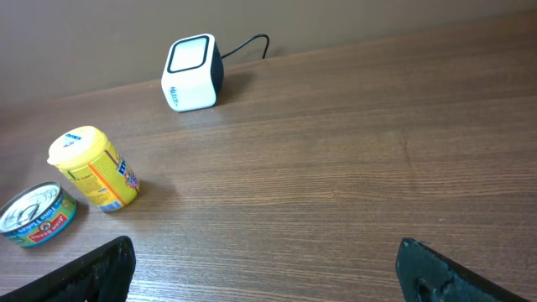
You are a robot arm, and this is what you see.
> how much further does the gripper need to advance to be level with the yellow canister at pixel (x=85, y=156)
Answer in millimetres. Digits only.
173
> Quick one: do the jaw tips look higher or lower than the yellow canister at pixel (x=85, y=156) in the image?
lower
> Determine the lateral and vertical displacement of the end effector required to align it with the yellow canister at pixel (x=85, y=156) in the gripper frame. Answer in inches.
7.3 to the left / 1.9 down
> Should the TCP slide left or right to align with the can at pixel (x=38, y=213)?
left
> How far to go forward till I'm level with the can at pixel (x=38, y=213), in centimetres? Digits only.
17.3
